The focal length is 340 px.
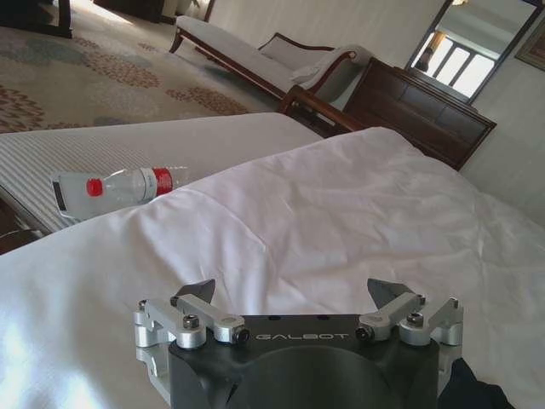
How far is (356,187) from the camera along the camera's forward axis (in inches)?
29.78

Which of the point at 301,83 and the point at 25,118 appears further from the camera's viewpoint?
the point at 301,83

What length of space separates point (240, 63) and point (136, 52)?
3.016ft

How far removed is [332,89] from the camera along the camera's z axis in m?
3.03

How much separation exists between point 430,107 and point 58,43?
2888 millimetres

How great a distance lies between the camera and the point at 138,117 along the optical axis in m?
1.98

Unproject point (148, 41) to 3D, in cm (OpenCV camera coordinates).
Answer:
(-128.0, -171.9, 341.6)

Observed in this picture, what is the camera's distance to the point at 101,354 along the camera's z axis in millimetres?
224

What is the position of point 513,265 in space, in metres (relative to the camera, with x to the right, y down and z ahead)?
(0.589, 0.138, 0.819)

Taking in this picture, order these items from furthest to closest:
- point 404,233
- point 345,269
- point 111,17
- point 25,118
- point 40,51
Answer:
point 111,17, point 40,51, point 25,118, point 404,233, point 345,269

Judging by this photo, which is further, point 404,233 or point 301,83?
point 301,83

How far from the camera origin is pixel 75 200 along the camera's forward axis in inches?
22.93

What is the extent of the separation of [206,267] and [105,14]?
4.19m

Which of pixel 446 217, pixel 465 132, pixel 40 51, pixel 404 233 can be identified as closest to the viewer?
pixel 404 233

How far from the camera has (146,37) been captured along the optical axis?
3457mm

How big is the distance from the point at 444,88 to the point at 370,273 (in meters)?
3.20

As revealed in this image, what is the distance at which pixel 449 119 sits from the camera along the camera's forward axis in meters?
2.77

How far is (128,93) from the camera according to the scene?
2.18m

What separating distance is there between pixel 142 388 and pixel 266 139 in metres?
1.16

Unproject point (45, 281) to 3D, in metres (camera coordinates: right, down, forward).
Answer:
(-0.163, 0.052, 0.239)

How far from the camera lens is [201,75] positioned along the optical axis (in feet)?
10.59

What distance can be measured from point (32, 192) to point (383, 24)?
11.273 ft

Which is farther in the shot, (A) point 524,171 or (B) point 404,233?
(A) point 524,171
